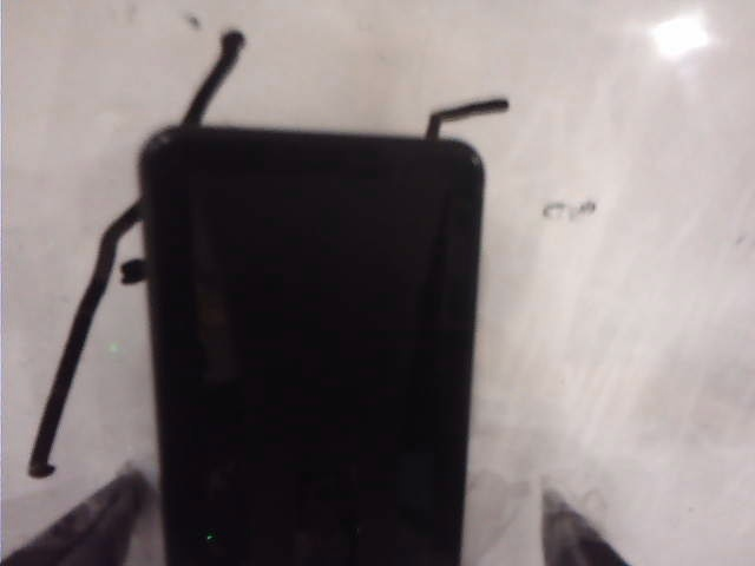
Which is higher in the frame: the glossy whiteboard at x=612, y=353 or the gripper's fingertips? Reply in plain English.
The glossy whiteboard at x=612, y=353 is higher in the frame.

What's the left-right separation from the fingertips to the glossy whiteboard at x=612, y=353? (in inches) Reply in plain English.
Probably 2.4 in to the right.

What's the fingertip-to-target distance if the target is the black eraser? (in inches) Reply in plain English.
1.1 in in a straight line.

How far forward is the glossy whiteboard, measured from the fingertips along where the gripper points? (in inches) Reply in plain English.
It's 1.4 in.

